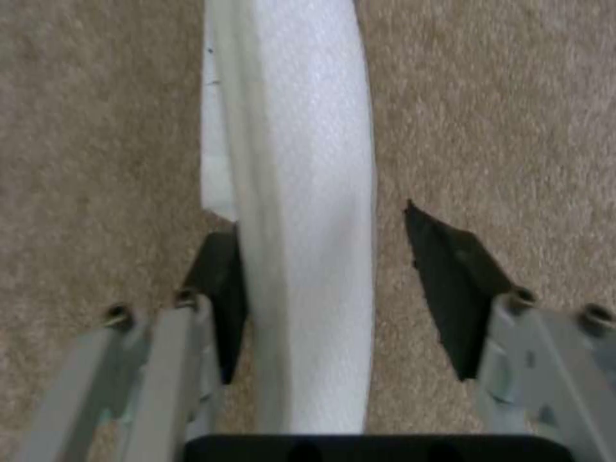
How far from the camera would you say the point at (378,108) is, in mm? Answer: ~169 mm
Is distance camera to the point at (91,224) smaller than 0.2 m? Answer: yes
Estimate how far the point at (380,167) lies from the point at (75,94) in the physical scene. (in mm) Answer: ~149 mm
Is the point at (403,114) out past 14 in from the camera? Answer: no
